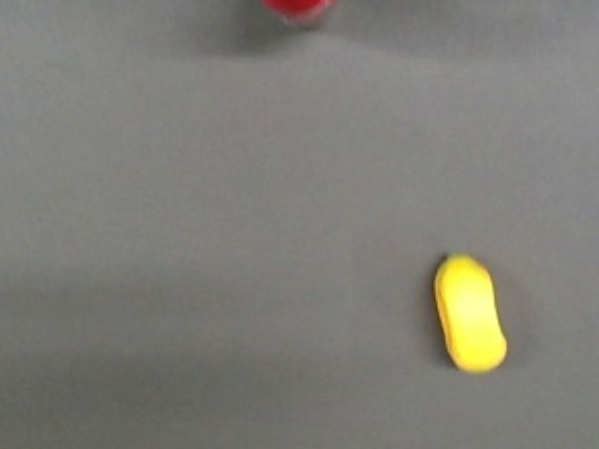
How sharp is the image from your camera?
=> Blurry and soft
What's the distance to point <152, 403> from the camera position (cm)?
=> About 61 cm.
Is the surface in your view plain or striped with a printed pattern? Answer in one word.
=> Plain
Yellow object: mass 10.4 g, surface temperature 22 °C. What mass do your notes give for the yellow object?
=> The yellow object's mass is given as 10.4 g.
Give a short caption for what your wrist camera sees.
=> Yellow object on a grey surface
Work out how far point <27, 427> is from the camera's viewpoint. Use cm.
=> About 62 cm.
